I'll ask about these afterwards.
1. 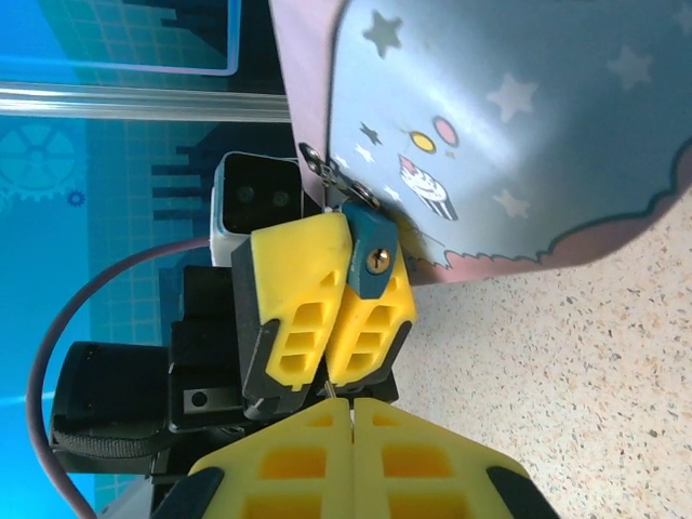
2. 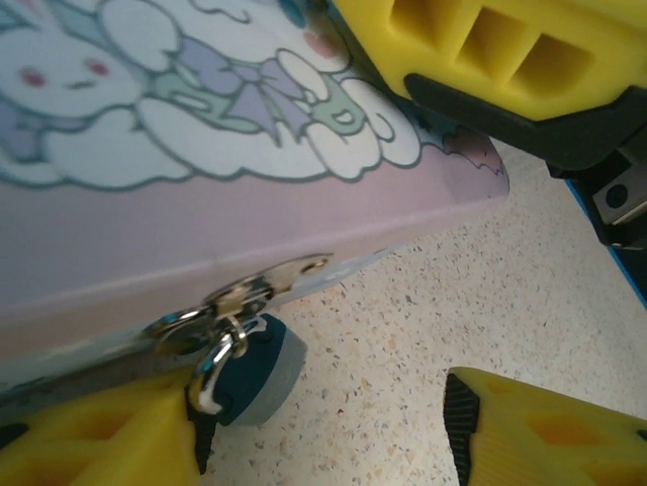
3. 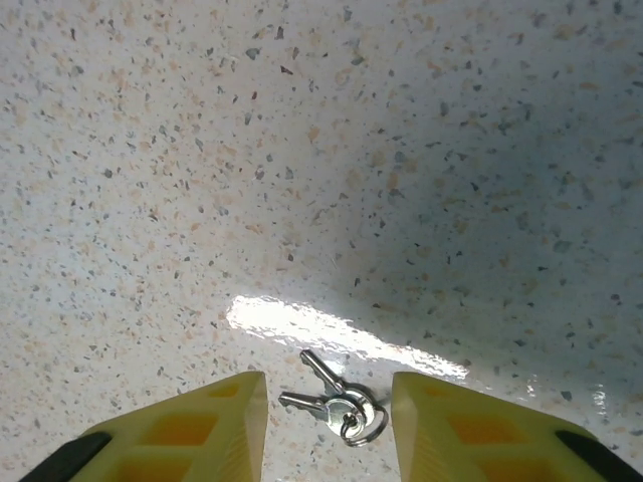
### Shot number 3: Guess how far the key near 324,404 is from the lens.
12.8 centimetres

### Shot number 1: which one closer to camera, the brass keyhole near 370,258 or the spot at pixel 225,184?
the brass keyhole near 370,258

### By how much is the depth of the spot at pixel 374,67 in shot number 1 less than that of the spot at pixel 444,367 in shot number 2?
10.4 centimetres

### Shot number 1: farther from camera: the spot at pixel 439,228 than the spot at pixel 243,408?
no

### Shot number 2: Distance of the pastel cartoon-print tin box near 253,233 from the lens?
4.7 centimetres

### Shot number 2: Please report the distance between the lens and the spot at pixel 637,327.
38.9 centimetres

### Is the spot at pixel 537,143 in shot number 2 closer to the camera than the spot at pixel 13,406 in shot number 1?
yes

